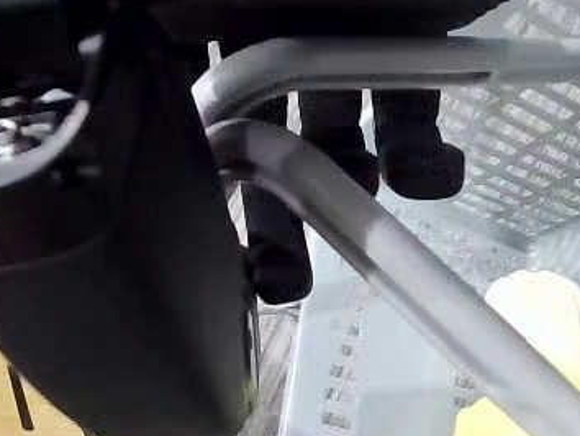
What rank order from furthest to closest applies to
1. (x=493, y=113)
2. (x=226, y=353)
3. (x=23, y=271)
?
1. (x=493, y=113)
2. (x=226, y=353)
3. (x=23, y=271)

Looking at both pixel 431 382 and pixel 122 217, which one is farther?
pixel 431 382

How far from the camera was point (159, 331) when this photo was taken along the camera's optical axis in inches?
2.69

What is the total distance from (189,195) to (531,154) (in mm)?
263

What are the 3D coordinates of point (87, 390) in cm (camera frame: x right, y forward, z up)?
(-2.9, 7.3, -2.4)

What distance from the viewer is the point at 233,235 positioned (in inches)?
3.21

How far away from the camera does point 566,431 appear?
0.323 feet

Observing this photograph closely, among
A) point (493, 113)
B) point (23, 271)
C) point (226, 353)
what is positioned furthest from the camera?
point (493, 113)

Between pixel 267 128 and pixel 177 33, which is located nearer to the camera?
pixel 177 33

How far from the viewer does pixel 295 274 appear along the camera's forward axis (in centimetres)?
12.3

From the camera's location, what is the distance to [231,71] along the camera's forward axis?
8.4cm

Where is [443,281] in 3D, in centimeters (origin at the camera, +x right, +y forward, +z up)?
(2.8, 9.5, -1.1)

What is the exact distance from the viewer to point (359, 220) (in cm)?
9.3

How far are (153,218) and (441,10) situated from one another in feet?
0.17

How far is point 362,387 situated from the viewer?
1.045ft

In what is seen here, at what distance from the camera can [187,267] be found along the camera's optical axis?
2.72 inches

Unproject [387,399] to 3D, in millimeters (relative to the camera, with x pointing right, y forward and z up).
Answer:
(59, 323, -109)

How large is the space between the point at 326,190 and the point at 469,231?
26.9 centimetres

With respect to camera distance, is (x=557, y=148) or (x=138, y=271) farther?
(x=557, y=148)

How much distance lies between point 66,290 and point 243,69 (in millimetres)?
47

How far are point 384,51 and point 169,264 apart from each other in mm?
56

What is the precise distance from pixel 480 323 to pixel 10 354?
0.08m

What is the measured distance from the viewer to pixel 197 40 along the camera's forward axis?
73mm
